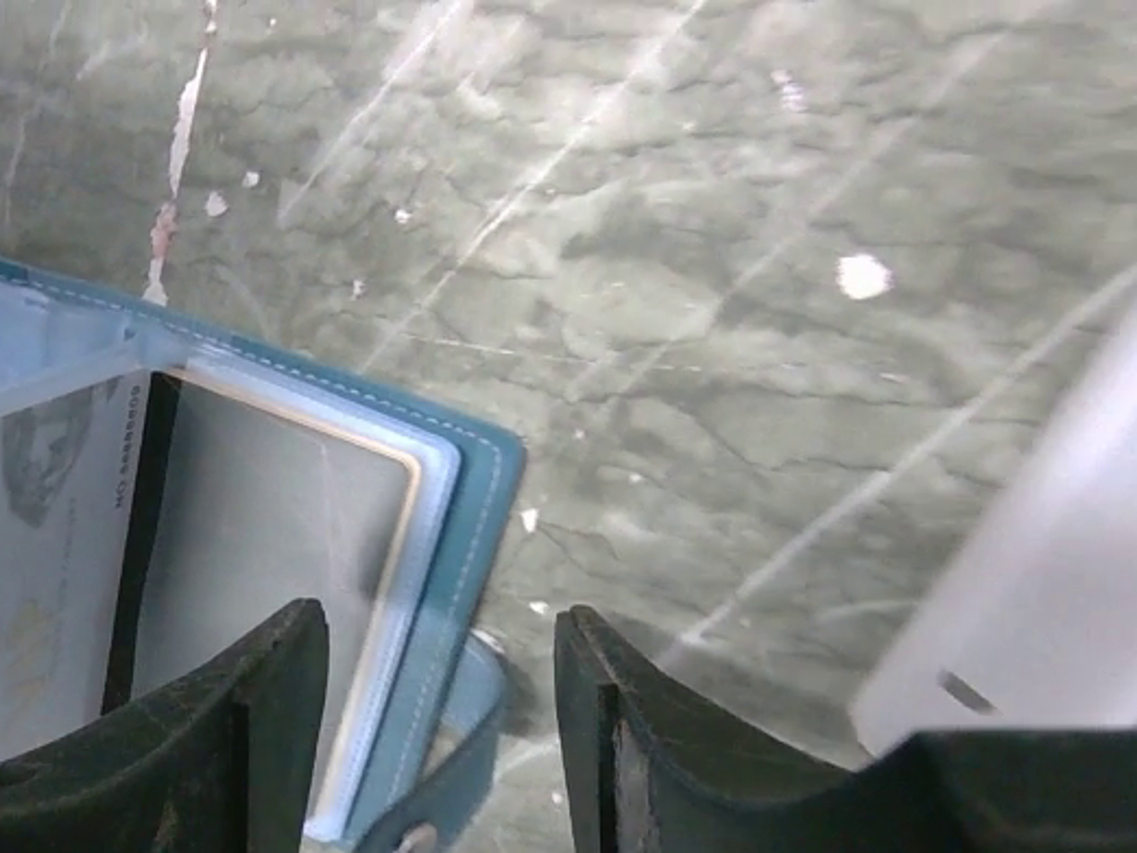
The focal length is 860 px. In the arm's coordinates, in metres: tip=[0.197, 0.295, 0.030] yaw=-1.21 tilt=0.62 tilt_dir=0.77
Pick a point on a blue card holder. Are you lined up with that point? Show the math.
Blue card holder: pixel (27, 321)
Spot straight below the gripper: (473, 588)
Offset right in the picture ≈ -0.085 m
Offset up in the picture ≈ 0.047 m
Picture right, in the arm's axes = (cos(yaw), sin(yaw)) = (cos(-1.21), sin(-1.21)) = (0.353, -0.936)
Picture up, in the arm's axes = (-sin(yaw), cos(yaw)) = (0.936, 0.353)
Move = offset right × picture right + offset up × picture up = -0.085 × (0.353, -0.936) + 0.047 × (0.936, 0.353) = (0.014, 0.096) m
New position = tip + move = (0.197, 0.295) + (0.014, 0.096) = (0.211, 0.391) m
Distance to move = √(0.014² + 0.096²) = 0.097 m
Lined up (within 0.02 m)? 0.097 ≥ 0.02, so no
